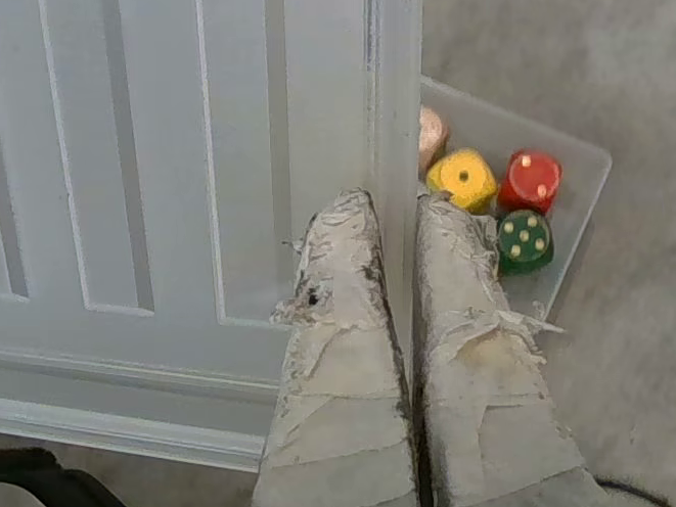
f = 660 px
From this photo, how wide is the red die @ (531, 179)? ~2.0 in
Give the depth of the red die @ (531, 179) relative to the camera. ~23.5 in
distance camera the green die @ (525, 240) ~23.1 in
